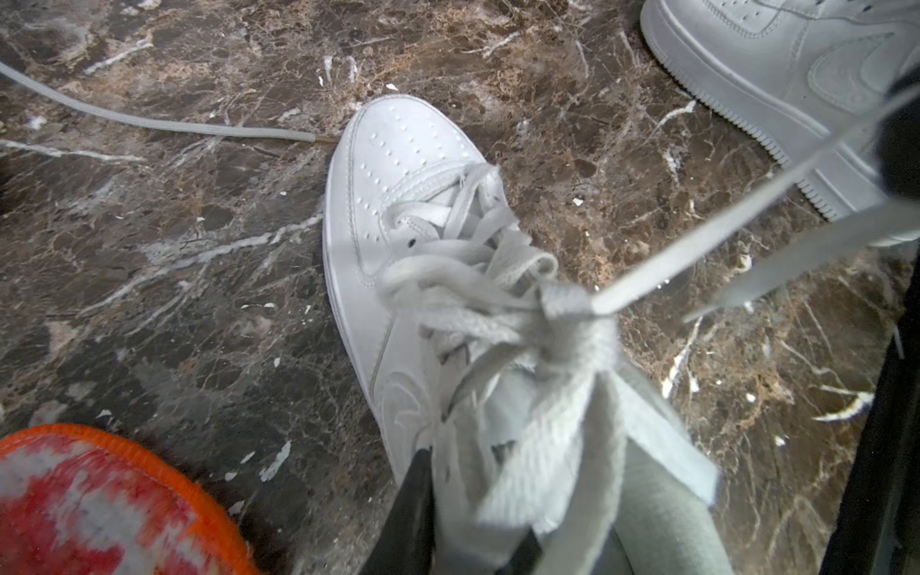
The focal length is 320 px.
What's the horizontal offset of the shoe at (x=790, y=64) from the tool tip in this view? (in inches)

Right 9.9 inches.

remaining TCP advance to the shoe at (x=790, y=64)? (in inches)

8.5 inches.

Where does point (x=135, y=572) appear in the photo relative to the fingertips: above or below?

Below.

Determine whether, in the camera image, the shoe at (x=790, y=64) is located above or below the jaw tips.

Above.

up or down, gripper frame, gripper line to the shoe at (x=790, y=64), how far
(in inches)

Up 4.4 inches.

